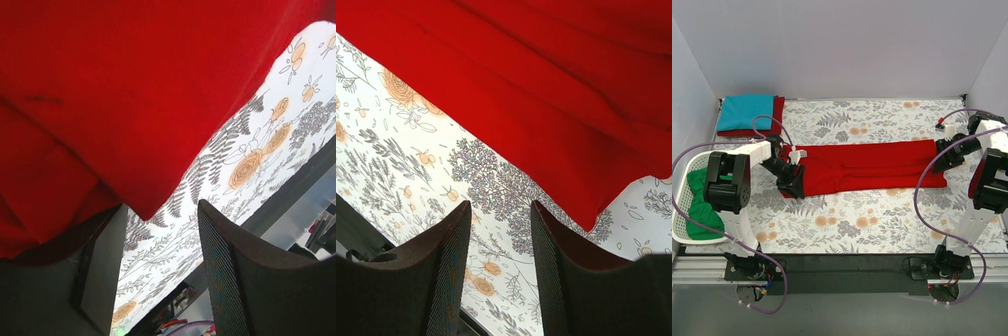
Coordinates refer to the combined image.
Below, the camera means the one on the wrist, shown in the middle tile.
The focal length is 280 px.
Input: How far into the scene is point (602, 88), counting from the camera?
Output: 17.1 centimeters
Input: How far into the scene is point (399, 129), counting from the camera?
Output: 28.0 centimeters
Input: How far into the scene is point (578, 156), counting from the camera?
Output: 19.3 centimeters
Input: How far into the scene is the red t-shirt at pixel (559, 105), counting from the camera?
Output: 18.2 centimeters
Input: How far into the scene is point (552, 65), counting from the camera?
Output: 17.7 centimeters
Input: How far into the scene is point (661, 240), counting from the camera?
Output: 19.7 centimeters
